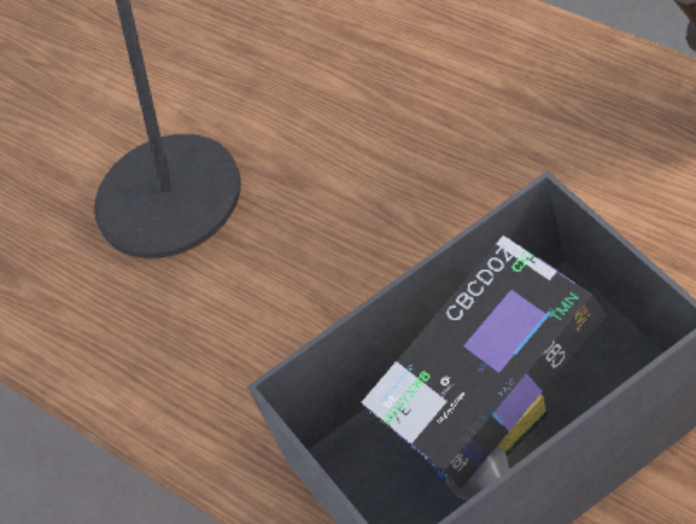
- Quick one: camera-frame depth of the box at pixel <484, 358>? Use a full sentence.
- From the lens, the box at pixel <484, 358> is about 1.24 meters away.
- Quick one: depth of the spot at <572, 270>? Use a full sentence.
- From the lens, the spot at <572, 270> is about 1.41 meters away.
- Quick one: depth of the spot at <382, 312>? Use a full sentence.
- From the lens, the spot at <382, 312> is about 1.31 meters away.
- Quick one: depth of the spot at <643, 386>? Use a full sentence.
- From the lens, the spot at <643, 386> is about 1.21 meters away.
